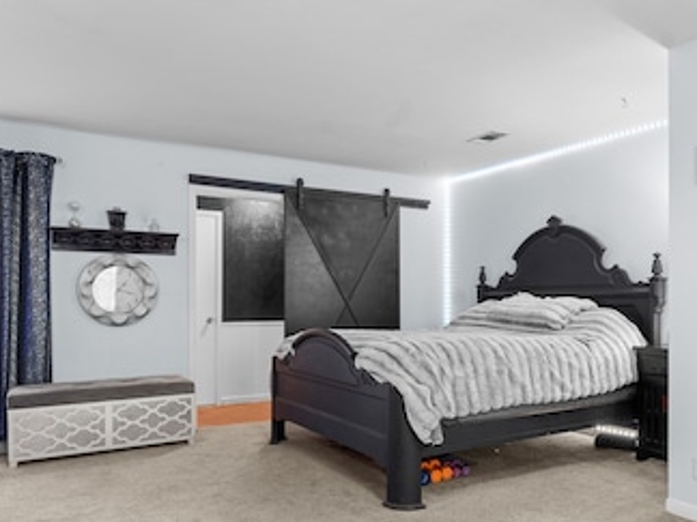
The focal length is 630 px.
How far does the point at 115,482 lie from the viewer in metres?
3.97

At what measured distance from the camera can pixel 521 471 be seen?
153 inches

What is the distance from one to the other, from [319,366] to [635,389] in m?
2.24

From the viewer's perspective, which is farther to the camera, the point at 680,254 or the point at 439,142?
the point at 439,142

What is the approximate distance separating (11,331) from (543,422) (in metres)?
3.86

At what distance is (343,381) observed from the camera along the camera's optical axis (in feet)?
12.8

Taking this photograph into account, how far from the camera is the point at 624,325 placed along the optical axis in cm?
449

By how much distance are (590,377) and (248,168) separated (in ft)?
12.1

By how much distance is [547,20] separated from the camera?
3051mm

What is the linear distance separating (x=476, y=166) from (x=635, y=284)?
7.21 ft

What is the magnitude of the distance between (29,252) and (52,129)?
0.98 meters

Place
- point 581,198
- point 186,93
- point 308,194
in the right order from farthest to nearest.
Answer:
point 308,194, point 581,198, point 186,93

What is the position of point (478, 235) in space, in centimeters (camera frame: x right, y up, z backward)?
(140, 26, -663)

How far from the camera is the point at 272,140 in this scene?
5.60 meters

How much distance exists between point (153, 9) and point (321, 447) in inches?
119

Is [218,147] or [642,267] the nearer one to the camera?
[642,267]

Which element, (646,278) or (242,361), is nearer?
(646,278)

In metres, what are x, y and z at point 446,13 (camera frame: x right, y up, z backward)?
(0.48, 1.15, -3.05)

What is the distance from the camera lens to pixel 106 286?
548cm

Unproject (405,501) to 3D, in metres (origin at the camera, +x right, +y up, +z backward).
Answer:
(0.31, -1.27, -3.22)

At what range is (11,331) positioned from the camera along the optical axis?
4.97 meters

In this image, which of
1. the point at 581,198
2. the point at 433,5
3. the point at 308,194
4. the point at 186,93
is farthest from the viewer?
the point at 308,194

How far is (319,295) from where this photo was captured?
21.2ft
